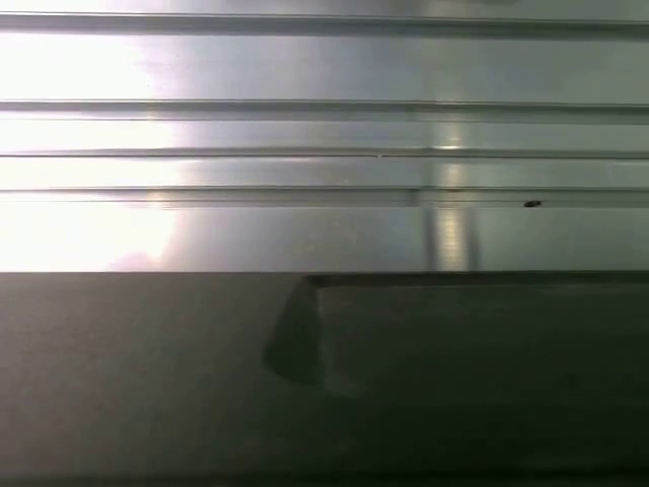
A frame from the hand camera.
lens-to-point at (x=68, y=52) distance:
182 millimeters
the point at (x=363, y=154) camera range:
191 millimeters
depth to the point at (x=226, y=189):
193 millimeters
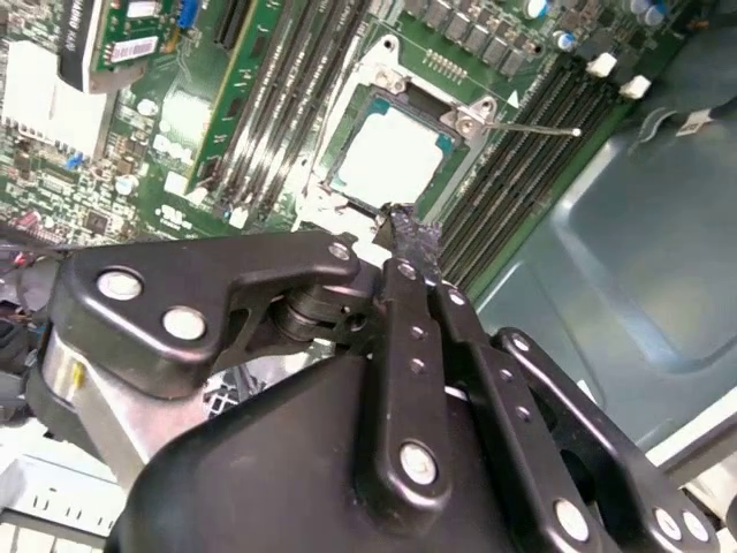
lens-to-point at (x=58, y=410) distance:
76 millimeters
the point at (x=574, y=371) camera range:
187 millimeters
depth to the point at (x=273, y=225):
260 millimeters
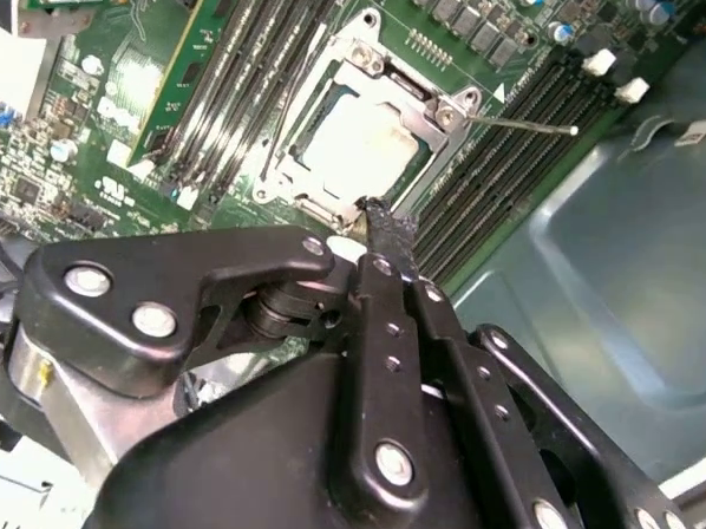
lens-to-point at (x=322, y=72) distance:
205 millimeters
the point at (x=570, y=429) camera range:
99 millimeters
depth to the point at (x=244, y=148):
221 millimeters
